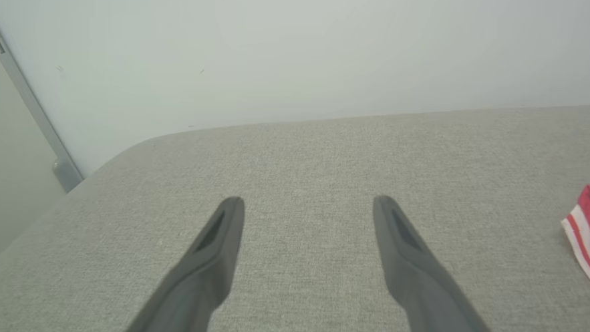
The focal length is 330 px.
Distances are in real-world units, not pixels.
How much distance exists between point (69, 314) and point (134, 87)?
0.559 metres

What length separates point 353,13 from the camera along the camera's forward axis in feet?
1.769

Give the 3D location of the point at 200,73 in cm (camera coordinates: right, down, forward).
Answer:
(-18.0, -17.9, 65.2)

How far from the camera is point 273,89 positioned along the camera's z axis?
0.635m

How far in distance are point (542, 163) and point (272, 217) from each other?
0.817 ft

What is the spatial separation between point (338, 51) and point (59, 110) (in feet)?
2.118

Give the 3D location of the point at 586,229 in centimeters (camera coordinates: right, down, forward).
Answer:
(18.4, 4.0, 18.5)

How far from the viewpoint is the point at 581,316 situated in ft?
0.528

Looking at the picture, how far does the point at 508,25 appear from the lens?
19.61 inches

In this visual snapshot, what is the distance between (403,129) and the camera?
0.391 m

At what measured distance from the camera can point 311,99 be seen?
0.629 meters

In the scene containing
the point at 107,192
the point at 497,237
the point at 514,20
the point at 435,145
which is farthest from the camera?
the point at 514,20

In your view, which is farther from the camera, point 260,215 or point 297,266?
point 260,215

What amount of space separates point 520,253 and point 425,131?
202 millimetres

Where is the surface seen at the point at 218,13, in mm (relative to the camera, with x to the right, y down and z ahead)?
(-132, -264, 586)

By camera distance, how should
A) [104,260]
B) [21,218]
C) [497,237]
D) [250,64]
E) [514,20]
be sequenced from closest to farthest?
[497,237], [104,260], [514,20], [250,64], [21,218]

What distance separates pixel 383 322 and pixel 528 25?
54.8 cm

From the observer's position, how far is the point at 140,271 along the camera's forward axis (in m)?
0.256

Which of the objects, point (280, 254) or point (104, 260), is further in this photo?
point (104, 260)

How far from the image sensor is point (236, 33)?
59.7 centimetres

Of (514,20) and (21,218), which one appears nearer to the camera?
(514,20)

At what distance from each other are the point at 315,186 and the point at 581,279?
21.0 centimetres

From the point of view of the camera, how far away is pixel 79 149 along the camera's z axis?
32.54 inches
